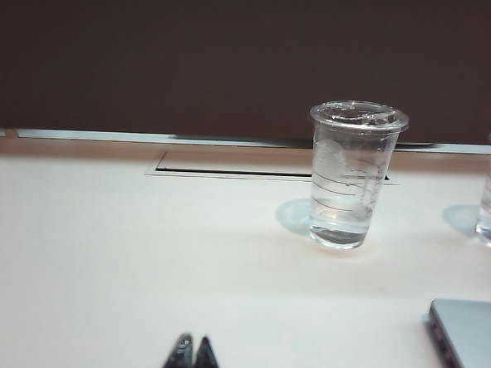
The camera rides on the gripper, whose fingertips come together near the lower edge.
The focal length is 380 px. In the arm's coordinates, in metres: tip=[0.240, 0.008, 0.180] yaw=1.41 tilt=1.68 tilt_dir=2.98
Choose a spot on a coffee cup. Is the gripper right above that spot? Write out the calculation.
Coffee cup: pixel (352, 174)
Going straight down, the gripper lands: below the image
Gap right in the image ≈ 0.127 m
Gap up in the image ≈ 0.289 m
Image right, in the arm's axes = (cos(yaw), sin(yaw)) = (cos(1.41), sin(1.41)) = (0.160, 0.987)
Image up, in the arm's axes = (-sin(yaw), cos(yaw)) = (-0.987, 0.160)
Move = gap right × image right + gap up × image up = 0.127 × (0.160, 0.987) + 0.289 × (-0.987, 0.160) = (-0.265, 0.172) m
Goal = tip + move = (0.240, 0.008) + (-0.265, 0.172) = (-0.025, 0.180) m
Length of the move = √((-0.265)² + 0.172²) = 0.316 m
Lined up (within 0.02 m)? 0.316 ≥ 0.02, so no
